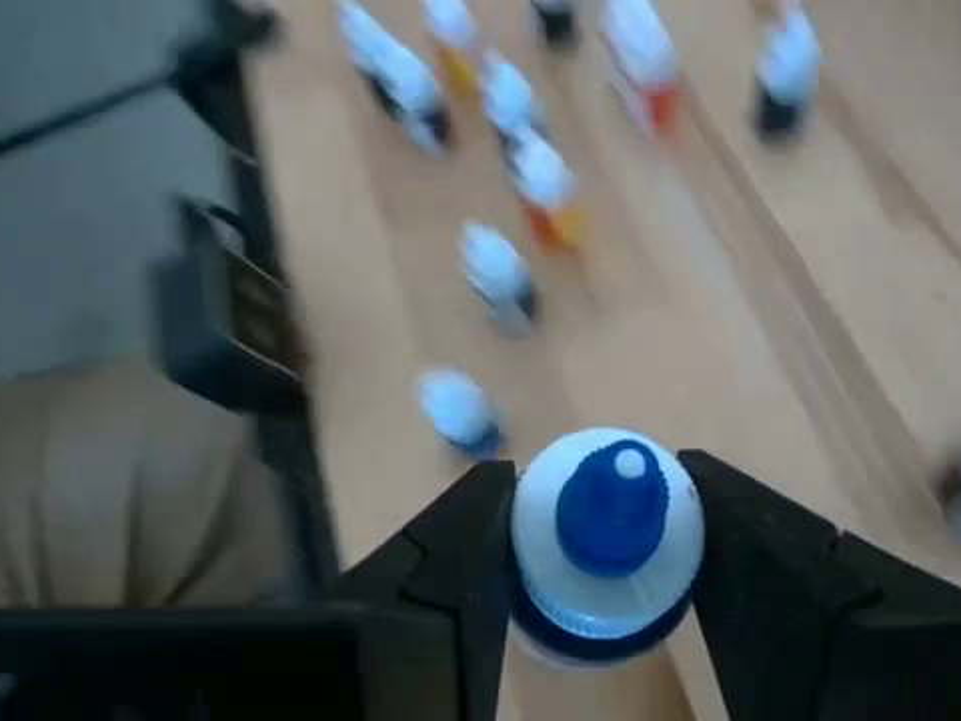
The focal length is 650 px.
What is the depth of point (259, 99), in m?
0.318
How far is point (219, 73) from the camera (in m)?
0.333
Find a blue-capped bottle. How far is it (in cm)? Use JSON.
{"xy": [607, 517], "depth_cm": 7.9}
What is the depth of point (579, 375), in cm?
22.8
